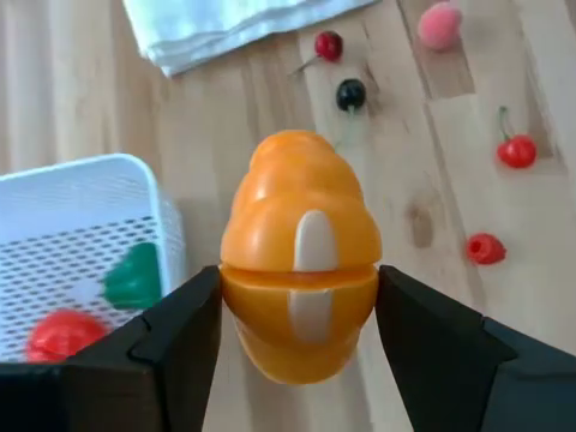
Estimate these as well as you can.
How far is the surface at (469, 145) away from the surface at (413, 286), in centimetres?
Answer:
My estimate is 25.5 centimetres.
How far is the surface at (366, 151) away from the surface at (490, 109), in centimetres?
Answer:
My estimate is 10.3 centimetres.
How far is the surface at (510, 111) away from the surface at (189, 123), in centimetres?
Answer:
My estimate is 26.0 centimetres.
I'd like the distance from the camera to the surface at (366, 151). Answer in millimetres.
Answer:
Around 314 millimetres.
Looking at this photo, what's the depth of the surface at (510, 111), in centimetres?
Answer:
That's 31.4 centimetres.
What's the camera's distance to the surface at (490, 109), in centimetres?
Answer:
Roughly 31.5 centimetres from the viewpoint.
